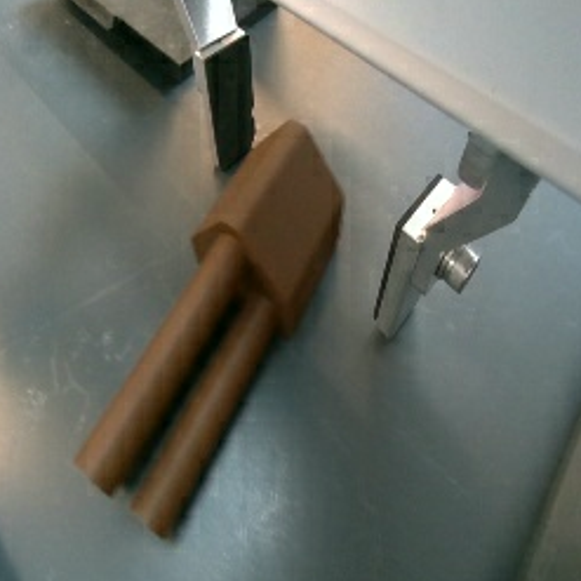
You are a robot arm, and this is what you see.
<question>Quick one: depth of the point at <271, 535>? Measure in centimetres.</question>
<answer>The point at <271, 535> appears at a camera distance of 10.7 cm.</answer>
<question>quick q: the point at <525, 318> under 30 cm from the cam?</question>
<answer>Yes.</answer>
<question>closer to camera: the point at <283, 351> or the point at <149, 492>?</question>
<answer>Of the point at <149, 492> and the point at <283, 351>, the one nearer the lens is the point at <149, 492>.</answer>
<question>Say the depth of the point at <490, 328>. Measure in centimetres.</question>
<answer>The range from the camera to the point at <490, 328> is 13.4 cm.</answer>
<question>How far is the point at <488, 391> from me, looking through this camera? Measure in centimetres.</question>
<answer>The point at <488, 391> lies at roughly 12.5 cm from the camera.</answer>
<question>How far into the scene is the point at <250, 346>, counting from the camera? Measure in centimetres.</question>
<answer>The camera is separated from the point at <250, 346> by 11.6 cm.</answer>
<question>need distance the point at <250, 346> to the point at <149, 492>
Measure in centimetres.</question>
<answer>The actual distance between the point at <250, 346> and the point at <149, 492> is close to 4.2 cm.</answer>
